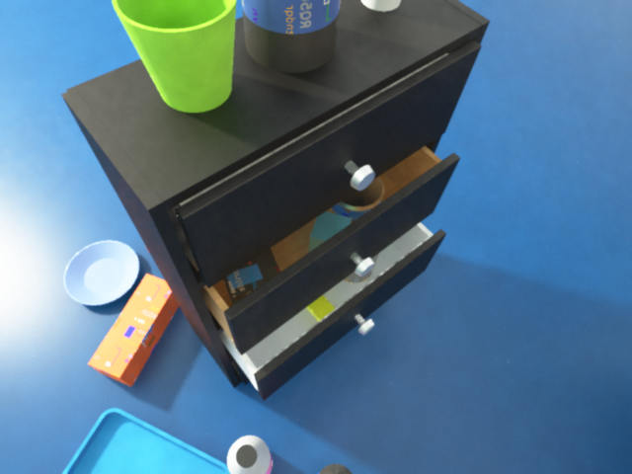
1. Order the bottle at x=250, y=456 and the box at x=135, y=331 by distance to the camera: which is closest?
The bottle.
2. Identify whichever of the plate at x=101, y=273 and the cup at x=184, y=53 lies farther from the camera.
The plate.
3. How far from the camera would you say the surface at x=359, y=239 is? Round it.
55 centimeters.
4. What's the distance from my viewpoint to the surface at x=138, y=131? Round it.
36 centimeters.
5. From this vantage point, how far off is the surface at x=340, y=46? Round it.
44 centimeters.
6. From the camera, how far is the surface at x=112, y=336? Round it.
81 centimeters.
7. Give me the range from the camera to the surface at x=402, y=206. Round it.
57 centimeters.
8. need distance the plate at x=101, y=273 to the bottle at x=250, y=456
Round it.
53 centimeters.
